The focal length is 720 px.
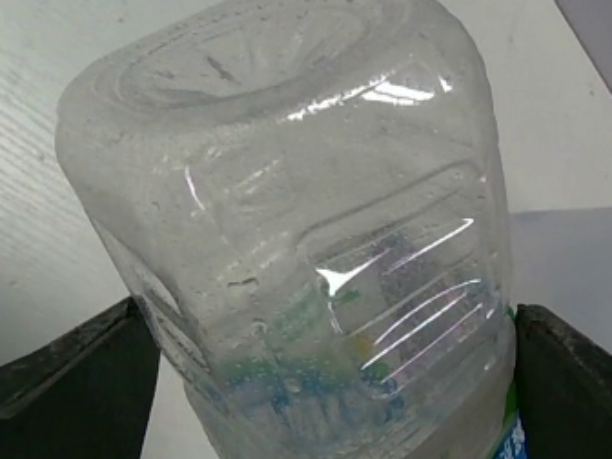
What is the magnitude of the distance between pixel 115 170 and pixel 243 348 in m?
0.040

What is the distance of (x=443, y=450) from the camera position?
0.128m

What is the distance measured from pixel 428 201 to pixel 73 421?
84mm

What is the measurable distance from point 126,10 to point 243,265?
240mm

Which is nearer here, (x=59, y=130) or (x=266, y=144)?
(x=266, y=144)

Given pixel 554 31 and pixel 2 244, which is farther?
pixel 554 31

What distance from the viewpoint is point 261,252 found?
13.3cm

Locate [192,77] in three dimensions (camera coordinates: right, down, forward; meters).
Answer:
(-0.023, -0.031, 0.149)

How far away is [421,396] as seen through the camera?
128 millimetres

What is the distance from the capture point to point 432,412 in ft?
0.417

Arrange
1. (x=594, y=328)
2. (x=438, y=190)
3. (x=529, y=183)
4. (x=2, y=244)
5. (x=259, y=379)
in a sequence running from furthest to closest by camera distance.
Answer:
(x=529, y=183) > (x=594, y=328) > (x=2, y=244) > (x=438, y=190) > (x=259, y=379)

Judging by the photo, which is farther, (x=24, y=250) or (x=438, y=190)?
(x=24, y=250)

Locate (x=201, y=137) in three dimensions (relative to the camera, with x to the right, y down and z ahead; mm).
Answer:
(-19, -17, 135)

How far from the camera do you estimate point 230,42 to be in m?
0.156

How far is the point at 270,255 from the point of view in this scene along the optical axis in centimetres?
13.3

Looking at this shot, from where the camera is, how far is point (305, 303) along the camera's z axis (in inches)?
5.15

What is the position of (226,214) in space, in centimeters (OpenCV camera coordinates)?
(-1.4, -0.3, 13.3)

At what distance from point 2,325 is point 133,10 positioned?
0.152m

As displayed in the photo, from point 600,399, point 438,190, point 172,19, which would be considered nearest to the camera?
point 600,399

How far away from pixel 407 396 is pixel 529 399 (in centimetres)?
2.4

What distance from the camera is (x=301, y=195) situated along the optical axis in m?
0.141

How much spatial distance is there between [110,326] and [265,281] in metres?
0.028

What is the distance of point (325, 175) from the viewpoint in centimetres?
14.5
